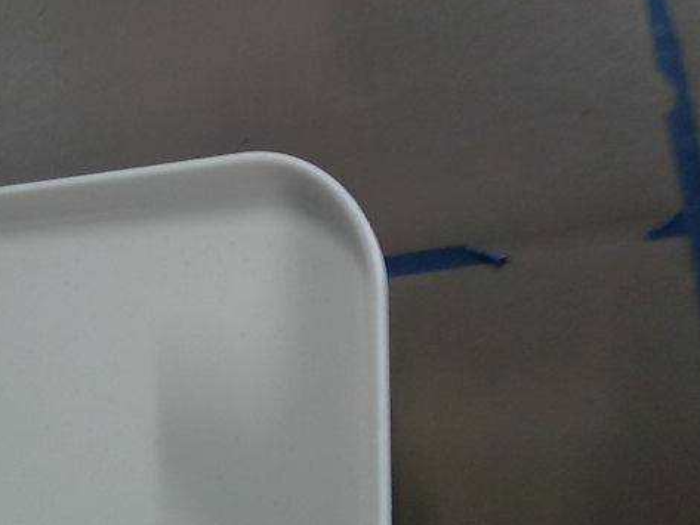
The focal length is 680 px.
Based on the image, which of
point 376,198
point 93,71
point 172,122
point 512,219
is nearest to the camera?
point 512,219

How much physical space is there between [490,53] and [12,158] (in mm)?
284

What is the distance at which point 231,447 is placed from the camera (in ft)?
0.628

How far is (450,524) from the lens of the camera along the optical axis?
0.949 ft

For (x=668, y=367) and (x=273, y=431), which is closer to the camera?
(x=273, y=431)

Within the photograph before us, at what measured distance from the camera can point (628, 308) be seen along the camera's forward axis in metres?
0.275

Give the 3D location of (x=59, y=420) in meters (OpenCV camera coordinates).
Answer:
(-0.090, 0.049, 0.207)

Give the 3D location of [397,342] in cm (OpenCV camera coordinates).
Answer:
(2.1, 3.6, 30.8)

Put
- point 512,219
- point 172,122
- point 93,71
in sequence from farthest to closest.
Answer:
point 93,71 > point 172,122 > point 512,219

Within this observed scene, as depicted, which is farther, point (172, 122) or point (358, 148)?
point (172, 122)

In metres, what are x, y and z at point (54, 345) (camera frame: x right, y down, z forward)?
(-0.093, 0.026, 0.210)

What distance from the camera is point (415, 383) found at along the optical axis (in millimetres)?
302

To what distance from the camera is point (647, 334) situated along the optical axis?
0.271 m

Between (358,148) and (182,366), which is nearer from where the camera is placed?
(182,366)

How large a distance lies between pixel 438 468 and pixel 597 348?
8.3cm

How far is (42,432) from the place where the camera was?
20.9 cm

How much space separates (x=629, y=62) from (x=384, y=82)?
4.14 inches

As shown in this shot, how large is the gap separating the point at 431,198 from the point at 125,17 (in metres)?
0.212

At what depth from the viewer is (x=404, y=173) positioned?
0.316 m

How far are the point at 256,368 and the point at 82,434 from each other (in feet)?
0.202

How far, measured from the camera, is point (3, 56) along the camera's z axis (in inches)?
16.51

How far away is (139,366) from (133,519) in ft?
0.150

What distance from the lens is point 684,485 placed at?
26.0 centimetres
